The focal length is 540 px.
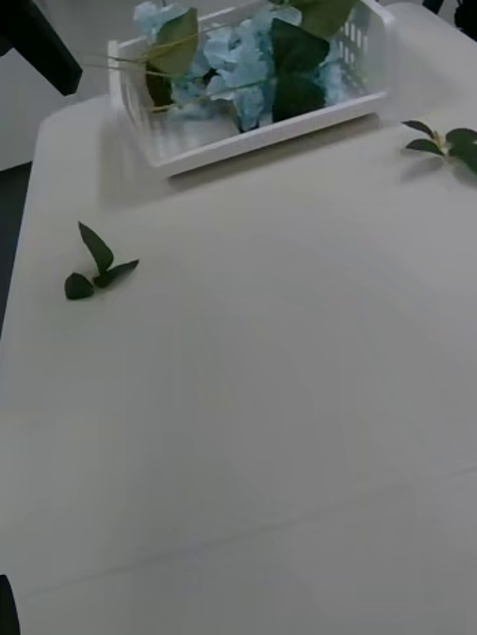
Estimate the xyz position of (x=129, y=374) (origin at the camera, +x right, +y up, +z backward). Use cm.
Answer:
(-10.6, -5.6, -52.2)

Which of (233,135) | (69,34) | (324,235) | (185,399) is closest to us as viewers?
(185,399)

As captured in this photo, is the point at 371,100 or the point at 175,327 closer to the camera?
the point at 175,327

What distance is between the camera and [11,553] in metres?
0.422

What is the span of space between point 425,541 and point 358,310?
0.220 meters

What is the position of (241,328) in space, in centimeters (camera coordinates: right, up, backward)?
(0.3, -1.1, -53.0)

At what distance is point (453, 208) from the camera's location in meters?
0.579

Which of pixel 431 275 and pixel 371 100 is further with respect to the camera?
pixel 371 100

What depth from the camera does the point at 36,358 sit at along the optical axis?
568mm

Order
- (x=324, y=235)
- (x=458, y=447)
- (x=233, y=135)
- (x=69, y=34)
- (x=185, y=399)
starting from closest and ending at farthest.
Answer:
(x=458, y=447) → (x=185, y=399) → (x=324, y=235) → (x=233, y=135) → (x=69, y=34)

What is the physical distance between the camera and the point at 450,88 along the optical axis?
748 millimetres

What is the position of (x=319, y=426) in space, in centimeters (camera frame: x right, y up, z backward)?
(6.6, -8.9, -43.7)

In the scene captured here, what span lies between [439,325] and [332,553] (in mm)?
222

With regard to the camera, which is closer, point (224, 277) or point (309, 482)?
point (309, 482)

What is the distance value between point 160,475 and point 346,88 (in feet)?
2.059

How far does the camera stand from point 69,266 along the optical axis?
2.182 feet

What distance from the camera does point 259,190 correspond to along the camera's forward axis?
68.4 cm

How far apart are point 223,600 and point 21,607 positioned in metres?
0.155

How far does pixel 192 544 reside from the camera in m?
0.395

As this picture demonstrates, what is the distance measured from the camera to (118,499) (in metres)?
0.434

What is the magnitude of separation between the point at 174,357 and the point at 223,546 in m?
0.195

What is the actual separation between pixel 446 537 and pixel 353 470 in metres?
0.078

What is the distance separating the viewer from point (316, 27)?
712 millimetres
